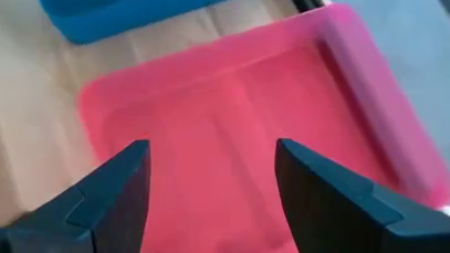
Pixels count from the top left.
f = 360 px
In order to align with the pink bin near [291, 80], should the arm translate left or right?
right
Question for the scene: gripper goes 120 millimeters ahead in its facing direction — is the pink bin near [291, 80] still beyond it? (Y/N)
Y
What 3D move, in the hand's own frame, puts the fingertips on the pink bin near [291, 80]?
right 98 millimeters, down 61 millimeters, forward 253 millimeters
